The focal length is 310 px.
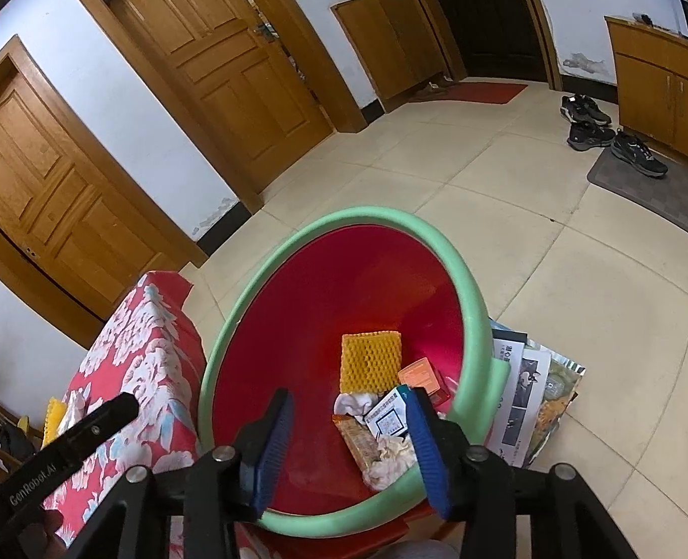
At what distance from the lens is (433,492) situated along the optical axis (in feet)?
0.22

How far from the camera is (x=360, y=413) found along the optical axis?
368 millimetres

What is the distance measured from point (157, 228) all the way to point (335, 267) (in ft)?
5.74

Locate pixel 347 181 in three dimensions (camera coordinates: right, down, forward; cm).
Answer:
(1.6, -48.8, 148.6)

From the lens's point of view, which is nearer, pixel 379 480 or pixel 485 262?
pixel 379 480

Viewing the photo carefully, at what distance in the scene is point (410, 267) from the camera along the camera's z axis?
0.851 ft

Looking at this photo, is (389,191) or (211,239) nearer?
(389,191)

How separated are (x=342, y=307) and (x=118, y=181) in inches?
61.84

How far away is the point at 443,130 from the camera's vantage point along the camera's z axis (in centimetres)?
145.1

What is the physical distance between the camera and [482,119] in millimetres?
1380

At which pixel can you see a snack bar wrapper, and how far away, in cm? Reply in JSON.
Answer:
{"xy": [360, 441], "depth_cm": 35.1}

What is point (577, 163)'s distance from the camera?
88.5 centimetres

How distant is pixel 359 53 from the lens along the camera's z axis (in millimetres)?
1622

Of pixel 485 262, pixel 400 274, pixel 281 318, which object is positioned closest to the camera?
pixel 400 274

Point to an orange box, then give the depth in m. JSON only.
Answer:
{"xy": [420, 373], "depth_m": 0.359}

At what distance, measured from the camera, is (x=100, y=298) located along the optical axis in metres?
1.58

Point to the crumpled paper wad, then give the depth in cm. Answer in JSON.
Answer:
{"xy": [390, 458], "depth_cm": 30.1}

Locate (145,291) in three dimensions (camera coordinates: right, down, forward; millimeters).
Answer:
(-279, 9, 372)

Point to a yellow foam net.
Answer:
(370, 360)

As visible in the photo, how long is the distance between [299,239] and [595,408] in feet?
2.13

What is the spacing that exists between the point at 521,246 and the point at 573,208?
26.1cm
